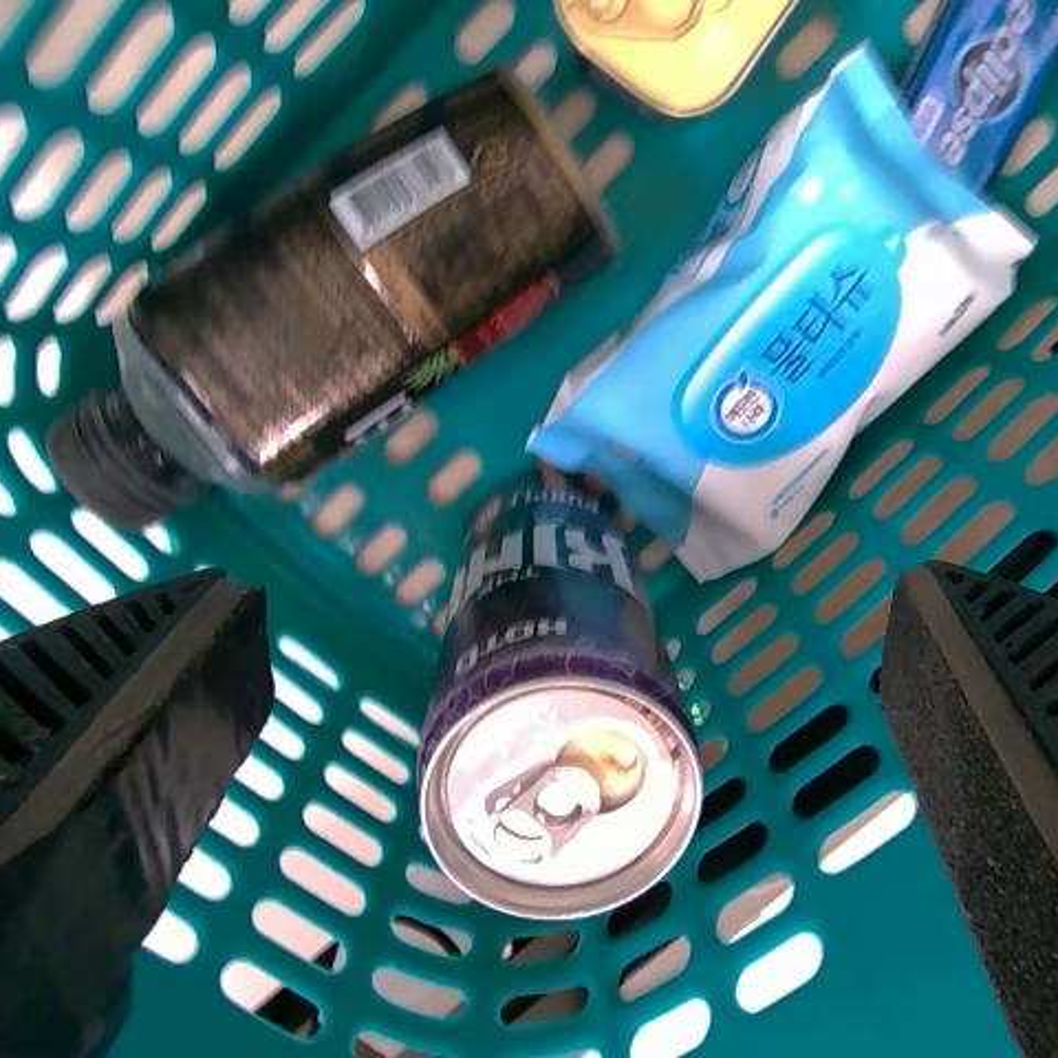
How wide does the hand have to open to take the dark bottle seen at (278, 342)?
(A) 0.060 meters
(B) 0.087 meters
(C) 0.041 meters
(A) 0.060 meters

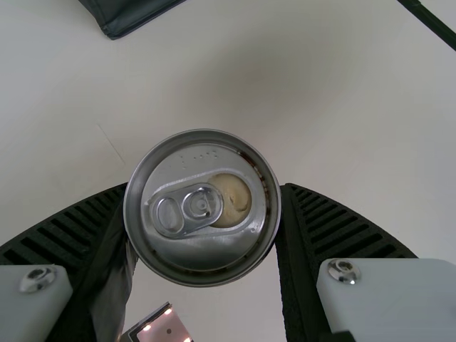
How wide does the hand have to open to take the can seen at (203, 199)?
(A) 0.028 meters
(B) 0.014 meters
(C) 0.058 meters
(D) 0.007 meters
(C) 0.058 meters

